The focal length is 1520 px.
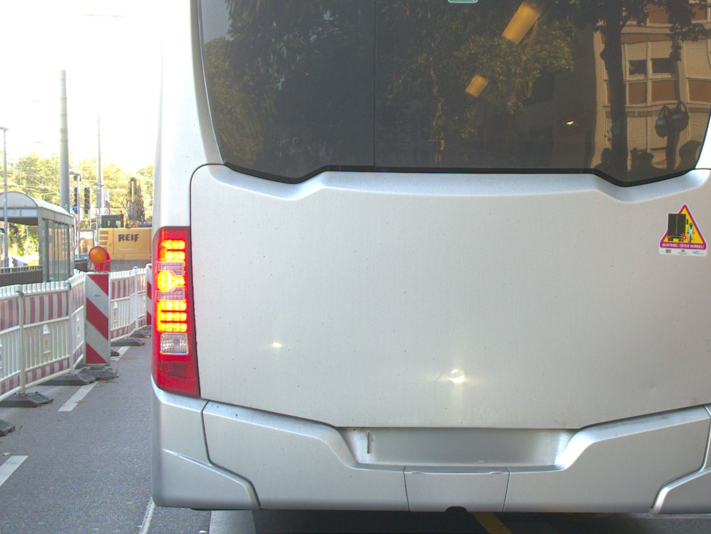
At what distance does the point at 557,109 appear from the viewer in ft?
19.8

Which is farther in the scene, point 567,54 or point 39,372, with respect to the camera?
point 39,372

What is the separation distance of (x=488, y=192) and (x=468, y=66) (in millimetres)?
512

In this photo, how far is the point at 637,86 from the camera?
6.05 m

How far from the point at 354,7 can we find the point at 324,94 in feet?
1.20

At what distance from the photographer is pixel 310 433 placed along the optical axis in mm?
6111

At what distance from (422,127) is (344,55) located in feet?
1.38

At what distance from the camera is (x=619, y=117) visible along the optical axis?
6.08 meters

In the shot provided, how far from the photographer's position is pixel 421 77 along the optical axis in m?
6.08

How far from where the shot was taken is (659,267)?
6.04 m

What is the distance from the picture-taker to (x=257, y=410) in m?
6.12

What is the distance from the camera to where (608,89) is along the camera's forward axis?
607 centimetres

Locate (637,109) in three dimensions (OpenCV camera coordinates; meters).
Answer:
(1.12, -0.62, 6.04)

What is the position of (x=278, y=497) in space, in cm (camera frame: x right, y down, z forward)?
(-31, 92, 612)

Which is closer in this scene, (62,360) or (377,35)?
(377,35)

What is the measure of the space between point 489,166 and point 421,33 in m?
0.59

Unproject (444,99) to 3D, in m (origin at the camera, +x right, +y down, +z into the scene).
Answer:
(0.36, -0.67, 6.11)

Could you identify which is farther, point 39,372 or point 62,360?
point 62,360

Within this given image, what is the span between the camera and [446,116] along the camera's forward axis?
6103 millimetres

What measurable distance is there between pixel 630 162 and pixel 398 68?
100cm

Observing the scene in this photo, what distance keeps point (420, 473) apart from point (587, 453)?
674 mm

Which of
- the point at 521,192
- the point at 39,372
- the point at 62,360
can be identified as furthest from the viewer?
the point at 62,360

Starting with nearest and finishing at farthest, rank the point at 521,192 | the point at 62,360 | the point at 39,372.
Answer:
the point at 521,192
the point at 39,372
the point at 62,360
